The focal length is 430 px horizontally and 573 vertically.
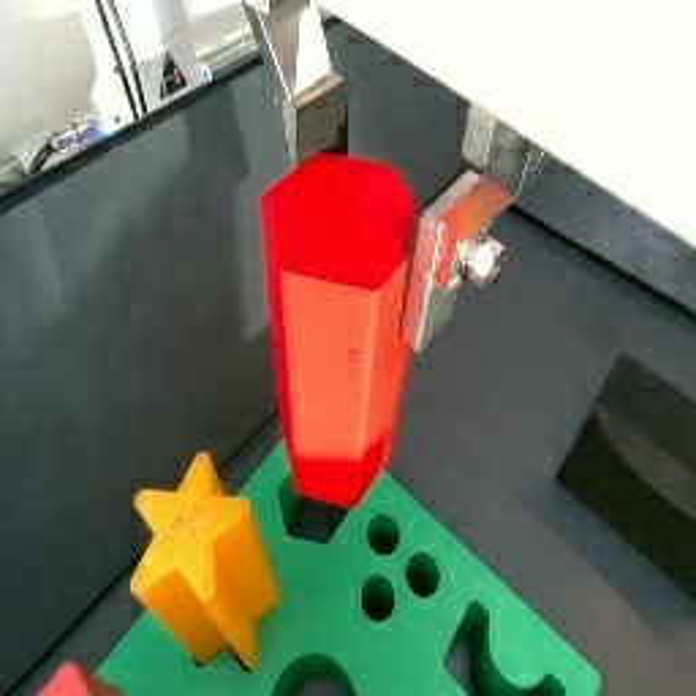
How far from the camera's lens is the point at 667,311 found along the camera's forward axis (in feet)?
1.48

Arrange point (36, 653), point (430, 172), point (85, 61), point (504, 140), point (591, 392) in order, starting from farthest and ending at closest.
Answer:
point (85, 61) → point (430, 172) → point (591, 392) → point (36, 653) → point (504, 140)

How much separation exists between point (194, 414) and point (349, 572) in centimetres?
16.3

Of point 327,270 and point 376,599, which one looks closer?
point 327,270

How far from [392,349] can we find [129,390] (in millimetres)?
262

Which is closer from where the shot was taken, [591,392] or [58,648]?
[58,648]

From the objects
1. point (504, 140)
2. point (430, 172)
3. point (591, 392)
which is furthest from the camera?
point (430, 172)

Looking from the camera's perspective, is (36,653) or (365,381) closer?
(365,381)

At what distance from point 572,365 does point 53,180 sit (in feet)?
1.59

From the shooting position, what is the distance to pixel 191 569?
0.18 meters

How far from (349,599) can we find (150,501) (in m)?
0.14

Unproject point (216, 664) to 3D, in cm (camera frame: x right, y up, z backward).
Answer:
(-7.3, -14.0, -25.1)

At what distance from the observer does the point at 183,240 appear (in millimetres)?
350

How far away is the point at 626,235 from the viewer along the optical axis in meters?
0.47

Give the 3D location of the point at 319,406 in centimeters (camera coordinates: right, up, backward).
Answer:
(-0.7, -1.4, -14.5)

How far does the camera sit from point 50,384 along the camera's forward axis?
0.30m

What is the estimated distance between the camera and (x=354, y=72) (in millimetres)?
442

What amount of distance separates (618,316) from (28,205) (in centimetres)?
53.9

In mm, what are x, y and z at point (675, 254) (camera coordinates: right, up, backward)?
(355, 77, -445)

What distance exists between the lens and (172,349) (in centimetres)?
34.4

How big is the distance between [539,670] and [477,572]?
5.1 centimetres

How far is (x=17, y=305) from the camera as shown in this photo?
0.952 ft

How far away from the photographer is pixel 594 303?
0.46 metres
